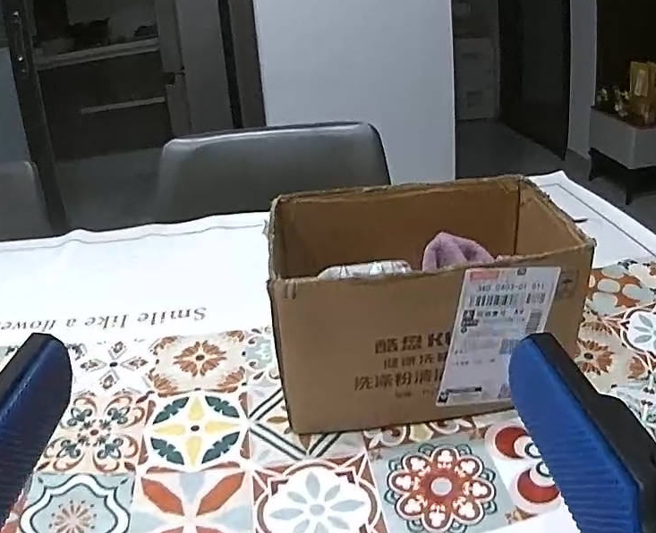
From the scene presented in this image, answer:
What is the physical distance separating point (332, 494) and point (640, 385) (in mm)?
285

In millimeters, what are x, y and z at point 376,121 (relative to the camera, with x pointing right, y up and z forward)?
(149, 434, 1615)

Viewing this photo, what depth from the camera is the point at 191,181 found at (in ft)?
2.748

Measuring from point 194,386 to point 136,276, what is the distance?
0.240 metres

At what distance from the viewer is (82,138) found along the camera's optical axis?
3.284 m

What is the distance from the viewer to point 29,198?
81.0 centimetres

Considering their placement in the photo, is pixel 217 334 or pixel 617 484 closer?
pixel 617 484

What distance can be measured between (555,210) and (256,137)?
1.771 ft

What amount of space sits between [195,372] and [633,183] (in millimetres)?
2480

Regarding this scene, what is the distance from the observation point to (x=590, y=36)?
238.4 centimetres

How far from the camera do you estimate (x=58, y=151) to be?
3300mm

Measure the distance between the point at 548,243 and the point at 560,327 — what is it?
0.261ft

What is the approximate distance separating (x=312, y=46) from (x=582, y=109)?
1.835 meters

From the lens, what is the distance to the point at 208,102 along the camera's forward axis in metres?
1.663

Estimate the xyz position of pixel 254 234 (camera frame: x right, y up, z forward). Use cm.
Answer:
(-10.3, 4.4, 76.7)

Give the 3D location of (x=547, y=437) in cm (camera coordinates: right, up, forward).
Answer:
(4.4, -3.5, 10.1)

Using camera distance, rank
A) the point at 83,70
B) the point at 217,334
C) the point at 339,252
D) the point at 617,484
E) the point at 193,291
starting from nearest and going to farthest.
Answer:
1. the point at 617,484
2. the point at 339,252
3. the point at 217,334
4. the point at 193,291
5. the point at 83,70

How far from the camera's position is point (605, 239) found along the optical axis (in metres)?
0.669

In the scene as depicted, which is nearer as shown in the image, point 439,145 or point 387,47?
point 387,47

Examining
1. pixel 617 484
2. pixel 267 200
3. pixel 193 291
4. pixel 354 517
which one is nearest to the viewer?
pixel 617 484

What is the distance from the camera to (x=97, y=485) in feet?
1.263

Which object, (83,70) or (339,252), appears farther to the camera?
(83,70)

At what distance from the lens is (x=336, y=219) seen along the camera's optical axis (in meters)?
0.490
